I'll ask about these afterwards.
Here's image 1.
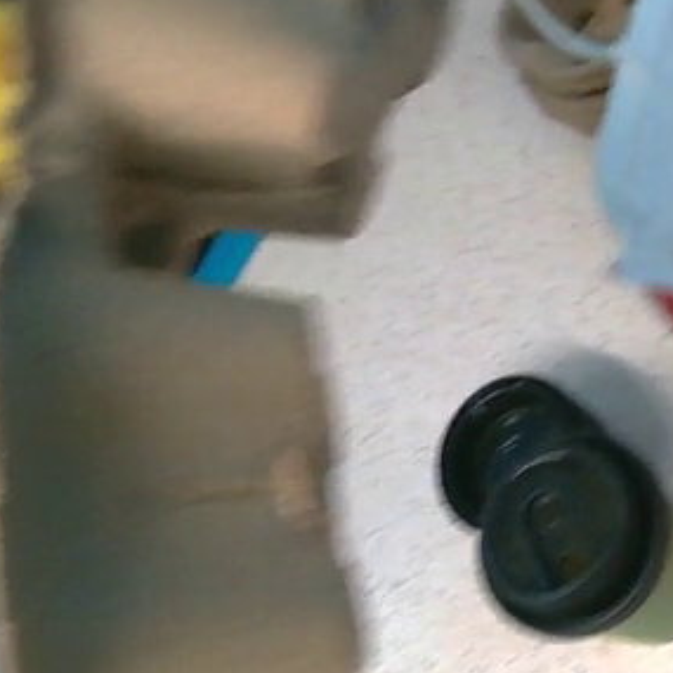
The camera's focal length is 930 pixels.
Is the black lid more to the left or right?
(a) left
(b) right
b
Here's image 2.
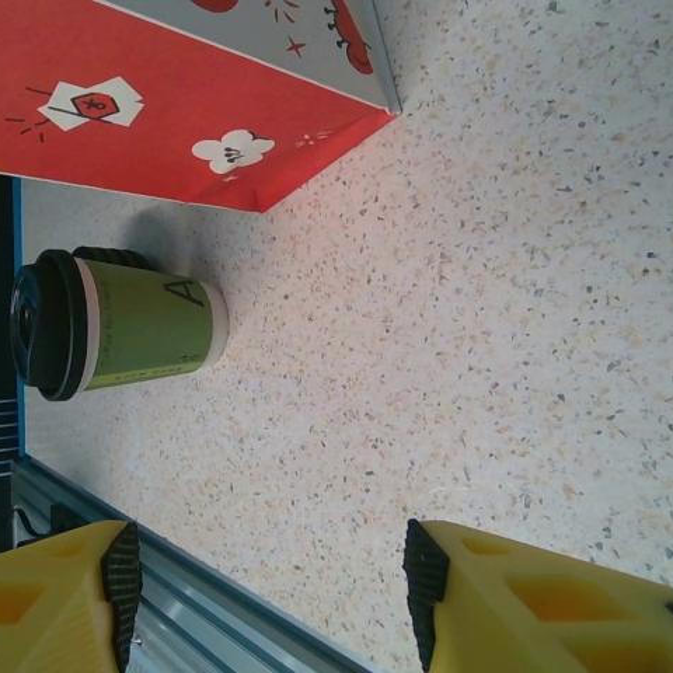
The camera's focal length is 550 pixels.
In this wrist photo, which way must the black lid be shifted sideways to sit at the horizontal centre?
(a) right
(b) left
a
